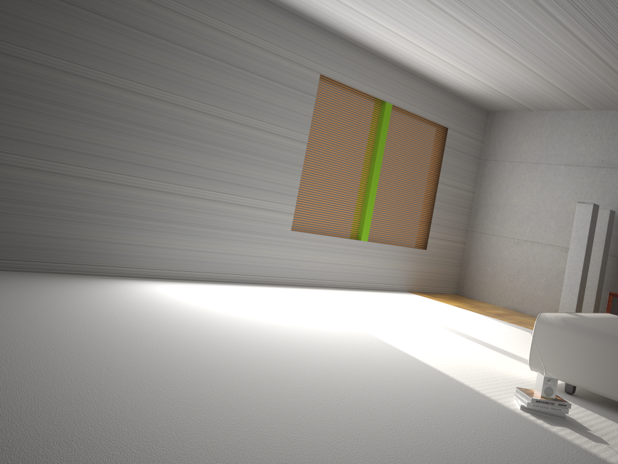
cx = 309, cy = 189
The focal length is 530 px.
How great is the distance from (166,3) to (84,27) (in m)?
0.83

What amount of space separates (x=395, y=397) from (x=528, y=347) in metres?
2.94

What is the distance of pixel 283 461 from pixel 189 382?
83cm

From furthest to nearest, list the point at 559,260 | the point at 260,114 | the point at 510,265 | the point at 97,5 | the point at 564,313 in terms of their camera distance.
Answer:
the point at 510,265, the point at 559,260, the point at 260,114, the point at 97,5, the point at 564,313

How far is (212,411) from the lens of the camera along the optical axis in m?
2.40

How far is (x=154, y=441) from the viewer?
2028 mm

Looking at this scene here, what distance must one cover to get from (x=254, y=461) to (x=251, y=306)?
2876 mm

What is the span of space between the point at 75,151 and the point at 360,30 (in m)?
3.47

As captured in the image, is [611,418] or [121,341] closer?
[121,341]

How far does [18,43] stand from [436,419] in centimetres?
414

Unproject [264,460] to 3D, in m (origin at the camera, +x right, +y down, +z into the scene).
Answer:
(-0.17, 1.04, 2.04)

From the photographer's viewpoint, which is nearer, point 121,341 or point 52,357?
point 52,357

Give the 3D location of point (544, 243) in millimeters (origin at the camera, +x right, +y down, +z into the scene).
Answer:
(3552, 821, 8040)

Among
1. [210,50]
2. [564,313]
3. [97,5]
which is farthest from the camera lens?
[210,50]

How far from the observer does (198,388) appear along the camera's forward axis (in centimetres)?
264

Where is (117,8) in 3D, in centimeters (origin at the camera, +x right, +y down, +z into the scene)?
(-172, -163, 481)

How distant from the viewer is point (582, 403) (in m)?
3.67

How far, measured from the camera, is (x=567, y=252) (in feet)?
25.5

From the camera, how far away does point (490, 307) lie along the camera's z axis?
8.01m

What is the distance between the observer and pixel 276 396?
2736 millimetres

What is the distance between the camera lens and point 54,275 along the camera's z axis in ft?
15.1

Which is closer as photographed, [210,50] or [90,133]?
[90,133]

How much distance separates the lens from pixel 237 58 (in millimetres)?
5686
